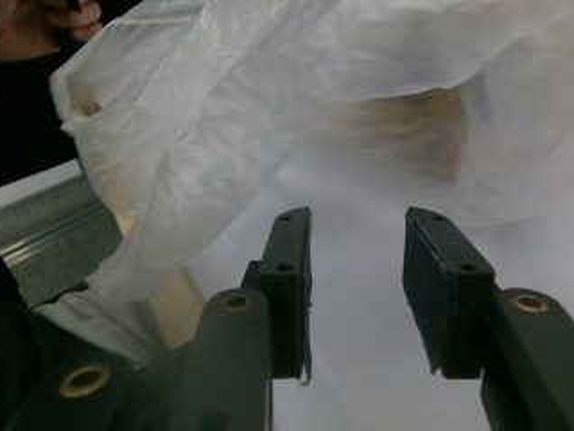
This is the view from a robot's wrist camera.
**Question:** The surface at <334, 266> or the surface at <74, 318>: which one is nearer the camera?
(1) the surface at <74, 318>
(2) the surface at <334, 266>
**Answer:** 2

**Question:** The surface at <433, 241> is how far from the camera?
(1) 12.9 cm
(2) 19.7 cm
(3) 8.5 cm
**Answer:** 3

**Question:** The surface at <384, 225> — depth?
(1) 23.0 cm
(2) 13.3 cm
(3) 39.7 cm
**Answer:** 1

